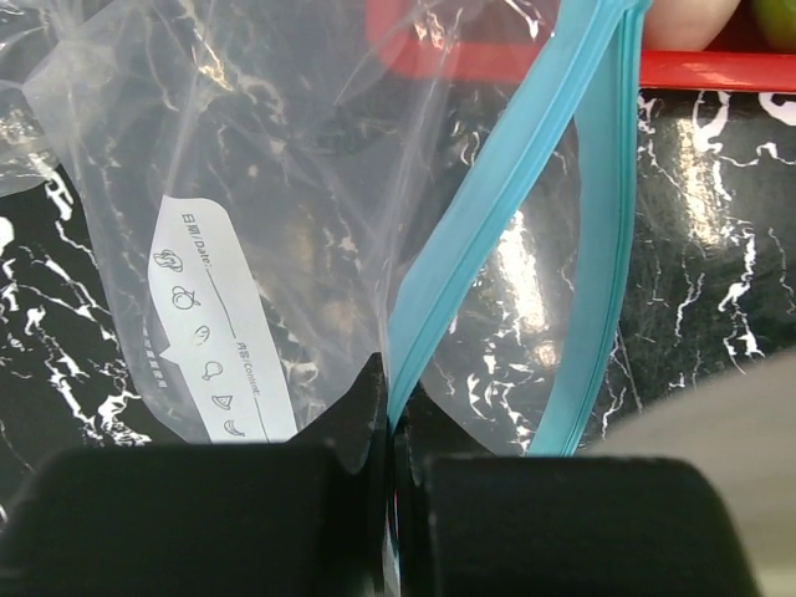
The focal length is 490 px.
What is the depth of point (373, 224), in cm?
29.5
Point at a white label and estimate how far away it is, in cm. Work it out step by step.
Location: (205, 299)
Opposite edges: (167, 336), (261, 307)
Size in the image = √((261 - 167)² + (336 - 307)²) = 98 px
True size ≈ 6.8 cm
Depth = focal length × true size / size in the image = 490 × 6.8 / 98 = 34.0 cm
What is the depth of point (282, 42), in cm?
27.1
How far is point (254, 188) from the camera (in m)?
0.297
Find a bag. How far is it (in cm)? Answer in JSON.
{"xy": [302, 174], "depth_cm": 29.4}
